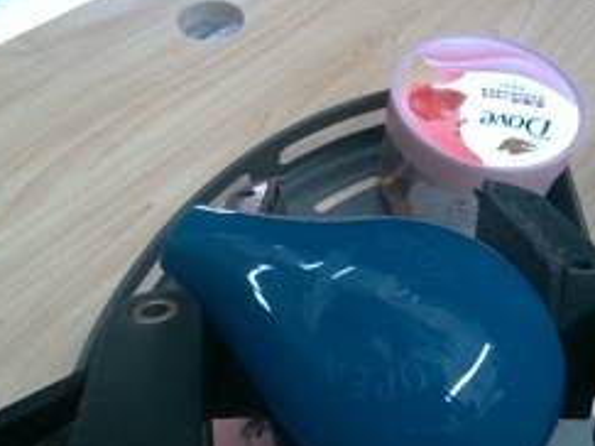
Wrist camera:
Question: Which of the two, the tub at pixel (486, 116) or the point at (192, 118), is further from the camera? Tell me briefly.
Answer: The farther one is the point at (192, 118).

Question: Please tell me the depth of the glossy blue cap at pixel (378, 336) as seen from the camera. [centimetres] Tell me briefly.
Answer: The glossy blue cap at pixel (378, 336) sits about 7.1 cm away.

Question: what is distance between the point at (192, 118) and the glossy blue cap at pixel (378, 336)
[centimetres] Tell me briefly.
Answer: Somewhere around 29.6 cm.

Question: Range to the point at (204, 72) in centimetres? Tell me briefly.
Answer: 37.0 cm or so.

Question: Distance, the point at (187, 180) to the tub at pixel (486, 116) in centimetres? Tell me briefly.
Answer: ~17.1 cm

